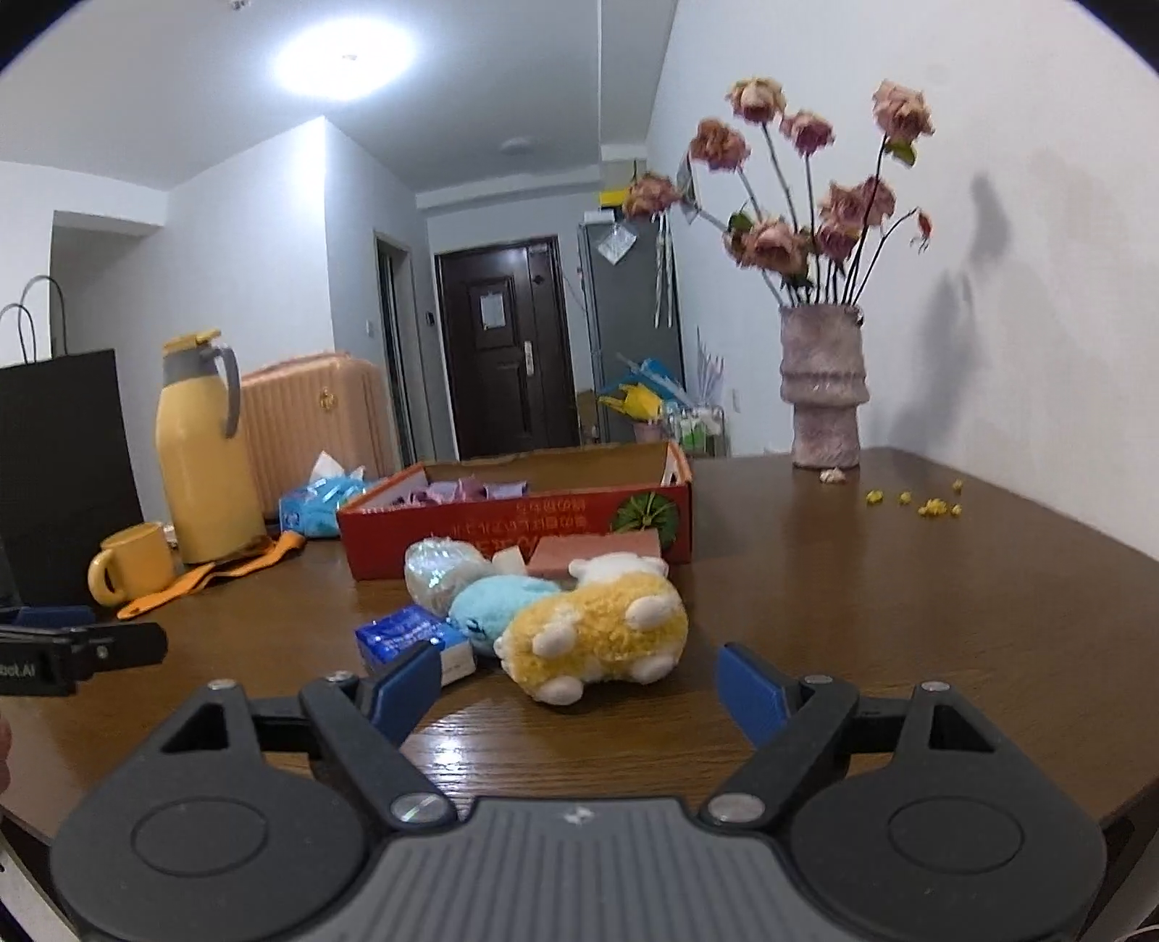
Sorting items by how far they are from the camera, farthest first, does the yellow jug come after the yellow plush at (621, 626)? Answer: No
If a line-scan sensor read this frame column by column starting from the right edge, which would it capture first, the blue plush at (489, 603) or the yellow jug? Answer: The blue plush
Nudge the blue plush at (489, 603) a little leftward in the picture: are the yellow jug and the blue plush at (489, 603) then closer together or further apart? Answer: Closer together
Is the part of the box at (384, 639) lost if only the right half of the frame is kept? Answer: Yes
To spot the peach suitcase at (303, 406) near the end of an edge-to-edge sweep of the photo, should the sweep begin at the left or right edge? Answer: Right
